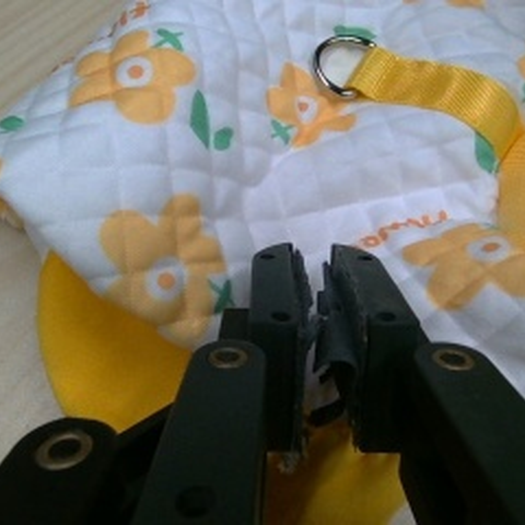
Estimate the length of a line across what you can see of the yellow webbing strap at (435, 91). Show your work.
True size ≈ 4.9 cm
Edge pixels: (362, 60), (521, 128)
Size in the image = √((521 - 362)² + (128 - 60)²) = 173 px
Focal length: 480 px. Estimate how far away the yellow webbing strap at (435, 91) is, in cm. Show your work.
Depth = focal length · true size / size in the image = 480 · 4.9 / 173 = 13.6 cm
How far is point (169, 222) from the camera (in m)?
0.095
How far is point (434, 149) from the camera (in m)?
0.114
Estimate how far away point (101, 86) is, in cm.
9.8
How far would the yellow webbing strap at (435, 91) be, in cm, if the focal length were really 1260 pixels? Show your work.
Depth = focal length · true size / size in the image = 1260 · 4.9 / 173 = 35.7 cm
